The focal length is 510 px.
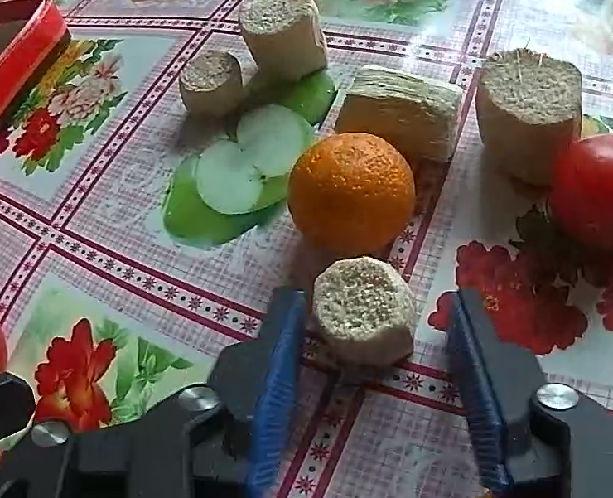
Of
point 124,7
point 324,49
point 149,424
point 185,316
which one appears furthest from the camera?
point 124,7

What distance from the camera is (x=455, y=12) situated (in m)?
0.193

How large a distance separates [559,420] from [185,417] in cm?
5.9

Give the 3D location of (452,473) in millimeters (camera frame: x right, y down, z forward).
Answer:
(33, 55, 110)

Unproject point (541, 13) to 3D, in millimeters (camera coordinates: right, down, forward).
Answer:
(99, -98, 182)

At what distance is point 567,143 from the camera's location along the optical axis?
12.7 centimetres

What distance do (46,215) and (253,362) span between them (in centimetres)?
13.1

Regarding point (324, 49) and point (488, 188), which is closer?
point (488, 188)

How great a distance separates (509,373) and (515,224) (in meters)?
0.066

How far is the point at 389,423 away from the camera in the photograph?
12.0cm

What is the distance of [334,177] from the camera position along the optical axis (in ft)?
0.418

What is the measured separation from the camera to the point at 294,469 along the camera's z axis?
0.391 feet

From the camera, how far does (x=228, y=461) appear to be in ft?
0.246

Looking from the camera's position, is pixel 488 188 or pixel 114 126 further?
pixel 114 126

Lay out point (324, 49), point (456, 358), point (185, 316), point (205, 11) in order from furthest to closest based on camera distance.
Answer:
point (205, 11) → point (324, 49) → point (185, 316) → point (456, 358)

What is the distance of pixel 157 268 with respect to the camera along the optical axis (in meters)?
0.159

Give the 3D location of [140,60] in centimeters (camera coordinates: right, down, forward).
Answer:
(-8.1, -8.6, 22.2)

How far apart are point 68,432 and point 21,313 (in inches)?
4.12

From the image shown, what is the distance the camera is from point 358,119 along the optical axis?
0.146 m

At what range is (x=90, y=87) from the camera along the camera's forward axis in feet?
0.725

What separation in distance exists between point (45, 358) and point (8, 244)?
0.057 meters

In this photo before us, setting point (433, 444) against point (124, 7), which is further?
point (124, 7)

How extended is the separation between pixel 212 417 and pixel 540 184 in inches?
4.57
